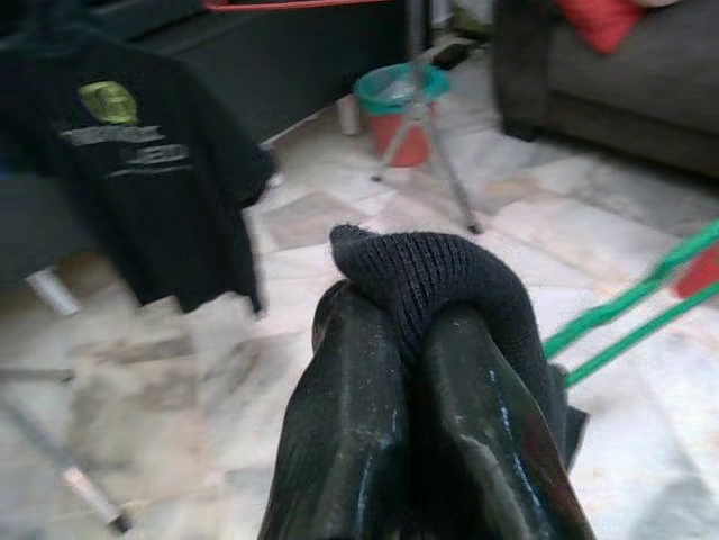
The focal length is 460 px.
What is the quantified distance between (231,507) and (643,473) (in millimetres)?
760

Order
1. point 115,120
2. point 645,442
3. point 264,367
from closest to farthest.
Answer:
point 115,120 < point 645,442 < point 264,367

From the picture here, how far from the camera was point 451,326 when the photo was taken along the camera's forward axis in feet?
0.235

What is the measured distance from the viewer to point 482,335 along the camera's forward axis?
71mm

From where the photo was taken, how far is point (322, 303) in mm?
103

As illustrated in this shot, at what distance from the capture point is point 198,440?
3.075ft

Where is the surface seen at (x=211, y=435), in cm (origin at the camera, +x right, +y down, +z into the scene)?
(-31.7, 34.7, 94.1)

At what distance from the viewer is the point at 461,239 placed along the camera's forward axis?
0.262 ft

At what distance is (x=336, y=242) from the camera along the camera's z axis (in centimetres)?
9.9

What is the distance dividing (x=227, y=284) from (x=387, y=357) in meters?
0.939

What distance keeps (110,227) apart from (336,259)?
91.3 centimetres

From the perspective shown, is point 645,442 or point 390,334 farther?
point 645,442

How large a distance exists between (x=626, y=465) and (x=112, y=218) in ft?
3.491

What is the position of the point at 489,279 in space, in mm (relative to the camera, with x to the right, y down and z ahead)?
(22, 2, 80)

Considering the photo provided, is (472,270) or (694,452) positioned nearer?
(472,270)

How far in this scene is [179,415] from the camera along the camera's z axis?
984 millimetres

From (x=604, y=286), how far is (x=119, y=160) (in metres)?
1.082

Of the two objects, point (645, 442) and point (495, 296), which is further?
point (645, 442)

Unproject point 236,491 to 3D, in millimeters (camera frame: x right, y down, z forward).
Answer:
(-244, 423, 862)

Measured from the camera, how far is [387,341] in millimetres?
69

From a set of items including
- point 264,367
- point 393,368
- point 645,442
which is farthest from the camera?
point 264,367

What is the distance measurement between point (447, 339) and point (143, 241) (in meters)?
0.901

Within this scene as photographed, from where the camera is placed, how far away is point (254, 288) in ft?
3.005
